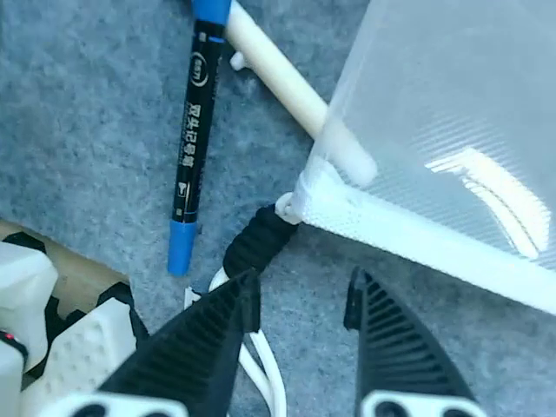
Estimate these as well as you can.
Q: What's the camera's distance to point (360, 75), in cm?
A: Looks like 14.4 cm.
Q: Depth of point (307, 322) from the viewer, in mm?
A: That's 163 mm.
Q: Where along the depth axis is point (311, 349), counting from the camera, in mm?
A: Close to 165 mm.
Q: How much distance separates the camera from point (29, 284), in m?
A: That's 0.147 m.
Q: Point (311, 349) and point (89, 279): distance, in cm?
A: 10.4 cm or so.
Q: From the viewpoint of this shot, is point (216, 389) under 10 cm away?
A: Yep
